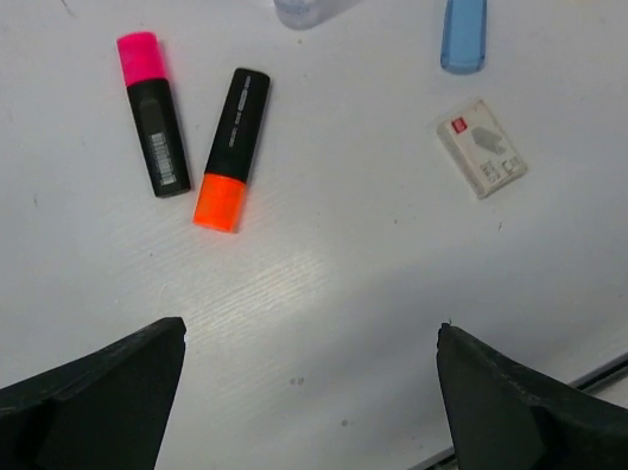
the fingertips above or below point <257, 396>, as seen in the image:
Above.
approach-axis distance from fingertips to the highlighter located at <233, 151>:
16.4 centimeters.
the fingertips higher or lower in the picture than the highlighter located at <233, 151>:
Lower.
